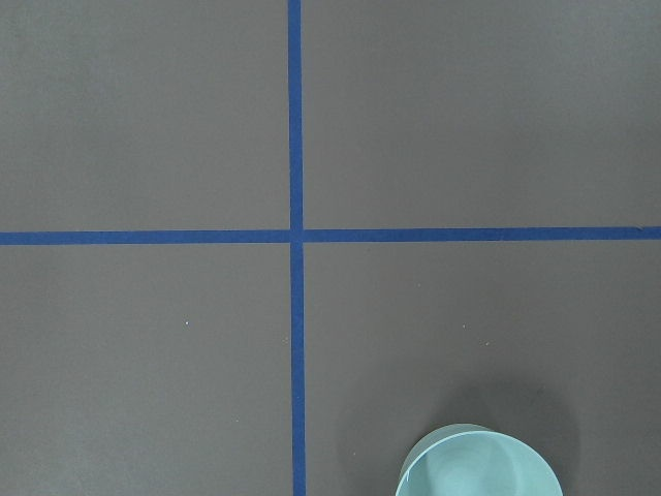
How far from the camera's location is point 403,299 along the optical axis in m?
0.378

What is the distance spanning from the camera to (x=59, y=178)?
37.6cm

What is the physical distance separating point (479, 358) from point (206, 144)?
0.273 meters

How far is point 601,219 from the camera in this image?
0.378m

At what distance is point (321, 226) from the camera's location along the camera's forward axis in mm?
377

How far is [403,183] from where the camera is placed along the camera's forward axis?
0.376 meters

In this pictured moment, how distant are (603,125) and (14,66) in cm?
46.6

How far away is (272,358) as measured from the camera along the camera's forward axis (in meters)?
0.378

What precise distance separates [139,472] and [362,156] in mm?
306

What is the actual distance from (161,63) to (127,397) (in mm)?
264

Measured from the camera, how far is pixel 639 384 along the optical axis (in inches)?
14.91

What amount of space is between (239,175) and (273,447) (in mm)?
217

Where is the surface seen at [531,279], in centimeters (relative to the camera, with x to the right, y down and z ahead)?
(15.8, 2.3, 37.7)

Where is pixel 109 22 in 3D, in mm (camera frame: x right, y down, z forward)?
(-173, -179, 375)

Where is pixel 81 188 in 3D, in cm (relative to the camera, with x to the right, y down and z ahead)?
(-19.6, -4.8, 37.6)

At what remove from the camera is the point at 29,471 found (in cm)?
38.0

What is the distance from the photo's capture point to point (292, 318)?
37.8cm

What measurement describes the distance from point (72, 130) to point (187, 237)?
0.123 m
